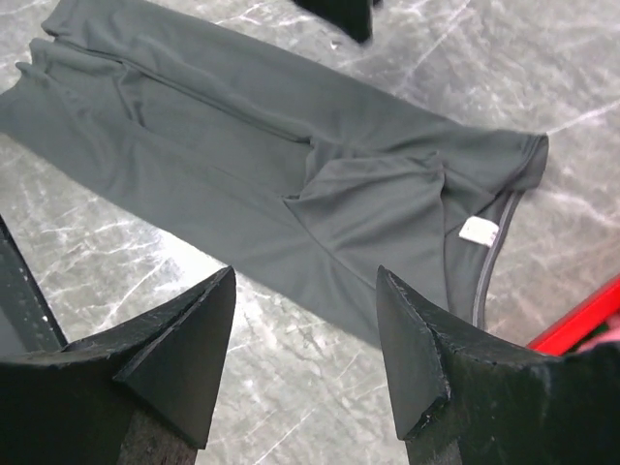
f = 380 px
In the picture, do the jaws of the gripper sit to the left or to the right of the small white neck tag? left
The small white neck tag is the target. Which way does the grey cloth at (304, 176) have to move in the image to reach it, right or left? right
